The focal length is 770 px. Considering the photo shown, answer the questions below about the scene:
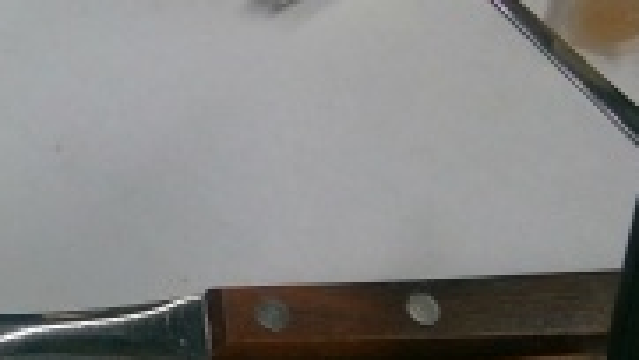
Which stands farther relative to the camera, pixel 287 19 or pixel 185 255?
pixel 287 19

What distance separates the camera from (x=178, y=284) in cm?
14.2

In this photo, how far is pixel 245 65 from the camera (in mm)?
180

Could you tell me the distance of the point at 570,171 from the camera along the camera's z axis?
0.602 feet

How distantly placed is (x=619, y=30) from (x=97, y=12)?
0.129 m

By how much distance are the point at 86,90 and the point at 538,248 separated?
0.101m

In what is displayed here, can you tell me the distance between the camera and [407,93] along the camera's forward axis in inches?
7.37

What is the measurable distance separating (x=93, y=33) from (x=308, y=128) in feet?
0.183

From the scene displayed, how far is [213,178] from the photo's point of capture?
159mm

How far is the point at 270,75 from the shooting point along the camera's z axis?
181mm

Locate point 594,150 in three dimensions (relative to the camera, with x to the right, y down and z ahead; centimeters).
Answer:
(6.1, -0.7, 19.0)

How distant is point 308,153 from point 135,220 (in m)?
0.042

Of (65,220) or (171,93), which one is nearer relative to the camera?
(65,220)

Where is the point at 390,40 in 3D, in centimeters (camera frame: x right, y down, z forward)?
(1.7, -3.5, 19.8)

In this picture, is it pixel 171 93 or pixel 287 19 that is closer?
pixel 171 93

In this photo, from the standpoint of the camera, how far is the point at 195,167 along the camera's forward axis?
15.9 cm

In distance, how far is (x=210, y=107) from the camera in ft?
0.558
